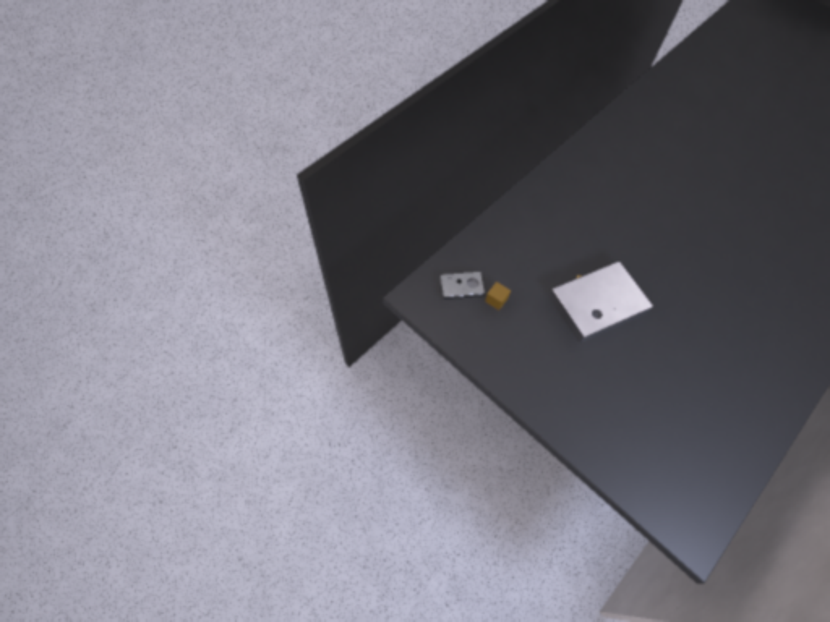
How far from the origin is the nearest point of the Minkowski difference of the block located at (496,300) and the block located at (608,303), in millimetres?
86
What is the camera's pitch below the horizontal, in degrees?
62
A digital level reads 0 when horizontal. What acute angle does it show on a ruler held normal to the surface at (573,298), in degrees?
89
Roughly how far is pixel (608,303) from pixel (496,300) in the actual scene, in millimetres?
223
